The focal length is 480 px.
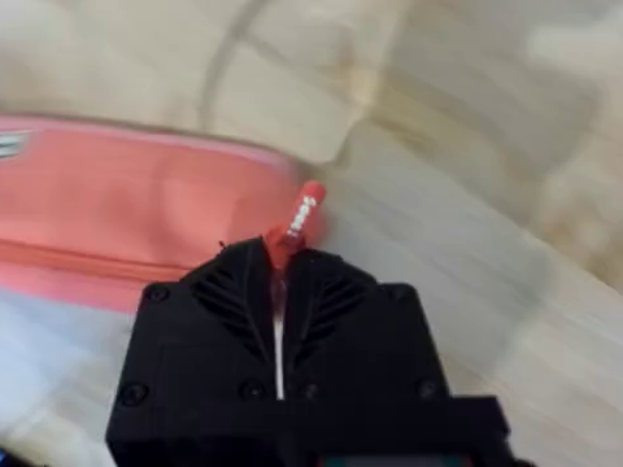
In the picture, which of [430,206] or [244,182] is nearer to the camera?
[244,182]

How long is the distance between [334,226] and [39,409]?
0.970 feet

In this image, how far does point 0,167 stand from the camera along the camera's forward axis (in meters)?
0.23

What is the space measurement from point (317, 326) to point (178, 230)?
11.0 cm

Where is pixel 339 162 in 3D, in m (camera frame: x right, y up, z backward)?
(0.015, 0.039, -0.260)

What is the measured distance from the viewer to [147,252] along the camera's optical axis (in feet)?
0.71

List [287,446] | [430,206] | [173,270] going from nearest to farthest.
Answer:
[287,446]
[173,270]
[430,206]

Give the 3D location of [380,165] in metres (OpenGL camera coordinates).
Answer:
(0.037, 0.037, -0.258)

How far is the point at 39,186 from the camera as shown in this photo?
22.2cm

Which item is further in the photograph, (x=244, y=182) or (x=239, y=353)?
(x=244, y=182)

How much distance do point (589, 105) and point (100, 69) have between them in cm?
24.9

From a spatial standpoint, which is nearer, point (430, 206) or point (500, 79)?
point (500, 79)

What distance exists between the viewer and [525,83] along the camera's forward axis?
0.23m

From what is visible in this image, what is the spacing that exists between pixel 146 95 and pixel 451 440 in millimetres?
229

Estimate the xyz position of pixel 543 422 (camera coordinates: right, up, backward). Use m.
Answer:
(0.151, -0.124, -0.324)

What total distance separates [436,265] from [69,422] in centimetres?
31.9

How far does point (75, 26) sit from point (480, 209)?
0.778ft

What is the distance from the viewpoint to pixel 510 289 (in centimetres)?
28.4

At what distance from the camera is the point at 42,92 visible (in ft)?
0.85

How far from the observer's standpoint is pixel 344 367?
120 millimetres

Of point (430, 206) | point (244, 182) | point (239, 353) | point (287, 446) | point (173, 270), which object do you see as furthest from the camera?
point (430, 206)

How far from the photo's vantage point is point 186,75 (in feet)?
0.81

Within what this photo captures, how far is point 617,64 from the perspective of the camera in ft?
0.74
